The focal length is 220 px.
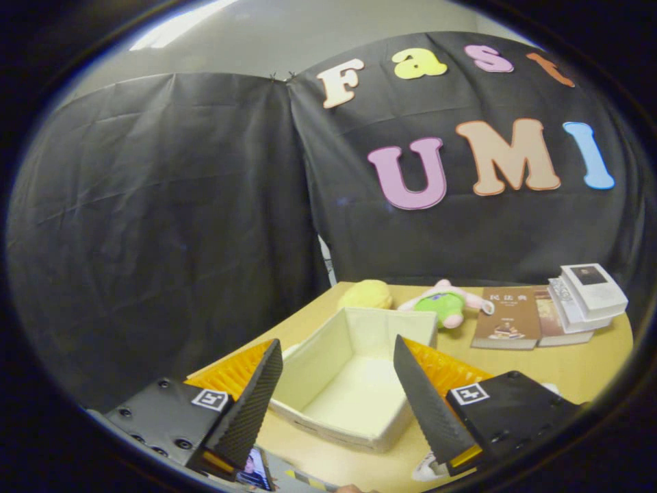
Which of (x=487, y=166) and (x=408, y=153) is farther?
(x=408, y=153)

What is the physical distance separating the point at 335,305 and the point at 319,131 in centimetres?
95.3

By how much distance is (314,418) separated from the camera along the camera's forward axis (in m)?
0.289

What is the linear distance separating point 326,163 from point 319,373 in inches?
39.37

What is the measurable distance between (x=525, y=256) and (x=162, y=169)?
1372 millimetres

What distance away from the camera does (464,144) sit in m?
0.645

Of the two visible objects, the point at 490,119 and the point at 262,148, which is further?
the point at 262,148

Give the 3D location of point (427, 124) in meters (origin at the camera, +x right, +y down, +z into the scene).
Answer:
(0.383, -0.564, 0.704)

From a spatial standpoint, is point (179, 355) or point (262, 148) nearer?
point (179, 355)

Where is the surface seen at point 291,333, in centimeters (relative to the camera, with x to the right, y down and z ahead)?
(-12.0, 31.5, 66.2)

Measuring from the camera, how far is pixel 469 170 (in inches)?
26.37

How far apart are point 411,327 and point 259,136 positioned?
3.360 feet

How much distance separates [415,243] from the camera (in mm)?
896

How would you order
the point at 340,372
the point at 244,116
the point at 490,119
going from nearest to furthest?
1. the point at 340,372
2. the point at 490,119
3. the point at 244,116

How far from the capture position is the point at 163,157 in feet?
1.893

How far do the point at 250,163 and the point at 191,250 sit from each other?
47.7 cm

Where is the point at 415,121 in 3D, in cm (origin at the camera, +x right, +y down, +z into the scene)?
(34.4, -58.8, 72.8)

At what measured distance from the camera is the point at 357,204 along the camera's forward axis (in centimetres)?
101.7

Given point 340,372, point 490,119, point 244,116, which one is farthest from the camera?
point 244,116

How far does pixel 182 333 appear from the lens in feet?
1.960

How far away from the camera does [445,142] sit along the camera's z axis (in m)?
0.689

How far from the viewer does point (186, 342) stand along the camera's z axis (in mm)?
601

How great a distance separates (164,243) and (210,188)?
0.284 m
